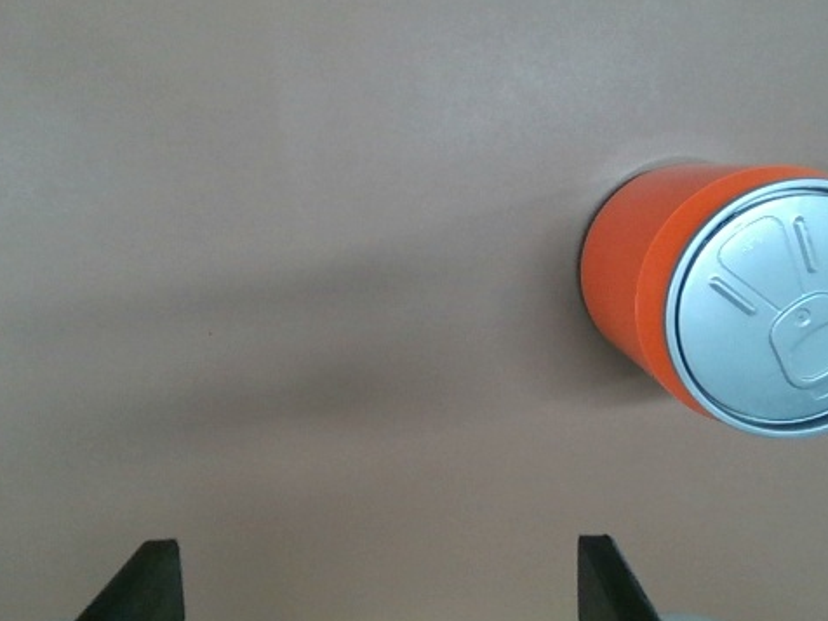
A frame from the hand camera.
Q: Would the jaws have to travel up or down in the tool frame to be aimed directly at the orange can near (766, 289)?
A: Up
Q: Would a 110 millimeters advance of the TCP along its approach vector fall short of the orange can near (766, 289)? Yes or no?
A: yes
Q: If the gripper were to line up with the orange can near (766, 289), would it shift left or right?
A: Right!
